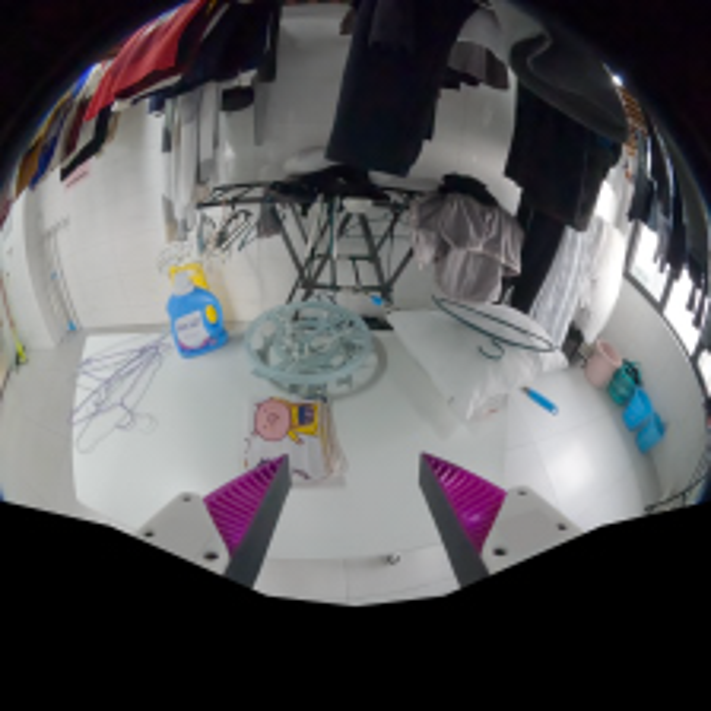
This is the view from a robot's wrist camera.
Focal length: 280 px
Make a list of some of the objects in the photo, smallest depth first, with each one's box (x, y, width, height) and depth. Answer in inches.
folded cartoon cloth: [244, 397, 102, 85], 21.0 in
blue detergent bottle: [168, 273, 61, 86], 25.3 in
black trousers: [502, 194, 63, 120], 43.1 in
black metal rack: [197, 181, 222, 121], 52.5 in

